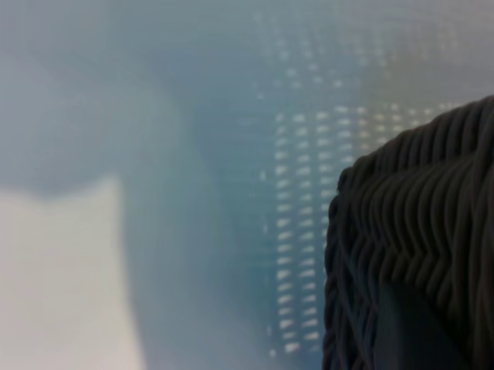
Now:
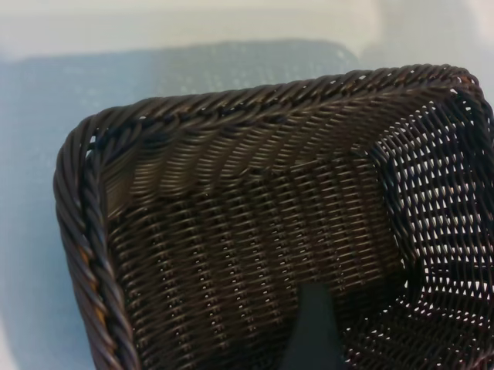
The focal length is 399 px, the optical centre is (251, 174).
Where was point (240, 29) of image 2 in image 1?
out of view
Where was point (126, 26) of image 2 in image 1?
out of view
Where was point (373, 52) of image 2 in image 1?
out of view
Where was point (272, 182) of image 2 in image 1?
out of view
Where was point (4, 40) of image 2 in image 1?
out of view
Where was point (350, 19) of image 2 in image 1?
out of view
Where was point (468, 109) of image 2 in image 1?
out of view
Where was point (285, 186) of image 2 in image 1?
out of view
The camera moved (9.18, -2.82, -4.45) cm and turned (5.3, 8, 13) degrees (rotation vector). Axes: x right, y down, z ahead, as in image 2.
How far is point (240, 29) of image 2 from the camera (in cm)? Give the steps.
Match in image 1: out of view, so can't triangulate
Depth ~ 20.0 cm
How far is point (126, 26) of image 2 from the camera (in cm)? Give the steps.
Match in image 1: out of view, so can't triangulate
Depth ~ 17.7 cm
